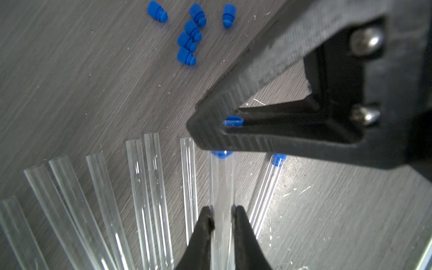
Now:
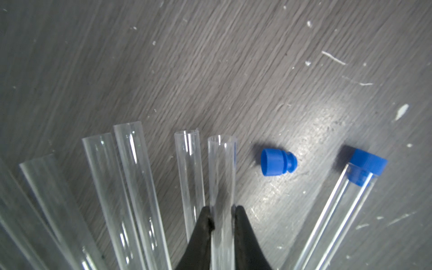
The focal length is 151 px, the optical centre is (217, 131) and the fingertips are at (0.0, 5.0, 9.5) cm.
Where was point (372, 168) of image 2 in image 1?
[280, 155]
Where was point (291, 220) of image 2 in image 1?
[245, 192]
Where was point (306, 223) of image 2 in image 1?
[253, 194]
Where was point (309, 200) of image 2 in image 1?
[254, 179]
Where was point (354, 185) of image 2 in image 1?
[274, 167]
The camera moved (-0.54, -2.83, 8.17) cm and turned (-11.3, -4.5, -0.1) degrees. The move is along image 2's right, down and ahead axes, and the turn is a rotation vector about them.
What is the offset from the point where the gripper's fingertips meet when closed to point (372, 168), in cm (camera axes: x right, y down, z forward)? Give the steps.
In image 1: (280, 155)
Lens distortion: small
With the camera's turn undone = (280, 155) rotated by (11.3, 4.5, 0.1) degrees = (294, 125)
Disparity in x = 294 - 372 = -78 px
Pixels from centre = 294 - 217 = 77 px
Depth = (focal length * move right - pixels from centre * move ahead) / disparity = (151 * (-0.54) - 77 * 8.17) / (-78) = (-81.54 - 629.09) / (-78) = -710.63 / (-78) = 9.1 cm
Right of the camera = (x - centre x) * depth / focal length = (372 - 217) * 9.1 / 151 = 9.3 cm
Down from the camera = (y - centre y) * depth / focal length = (168 - 131) * 9.1 / 151 = 2.2 cm
Offset = (right, down, depth) - fingertips = (9.3, 2.2, 9.1) - (0.0, 5.0, 9.5) = (9.3, -2.8, -0.4) cm
Would the fingertips close on that exact spot? no
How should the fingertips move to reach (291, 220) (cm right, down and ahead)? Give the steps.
In image 1: (245, 192)
Lens distortion: small
With the camera's turn undone = (245, 192) rotated by (11.3, 4.5, 0.1) degrees = (255, 160)
Disparity in y = 160 - 220 = -60 px
Pixels from centre = 160 - 131 = 29 px
Depth = (focal length * move down - pixels from centre * move ahead) / disparity = (151 * (-2.83) - 29 * 8.17) / (-60) = (-427.33 - 236.93) / (-60) = -664.26 / (-60) = 11.1 cm
Right of the camera: about 5.5 cm
Down from the camera: about 6.1 cm
Offset = (right, down, depth) - fingertips = (5.5, 6.1, 11.1) - (0.0, 5.0, 9.5) = (5.5, 1.1, 1.6) cm
Would the fingertips close on that exact spot? no
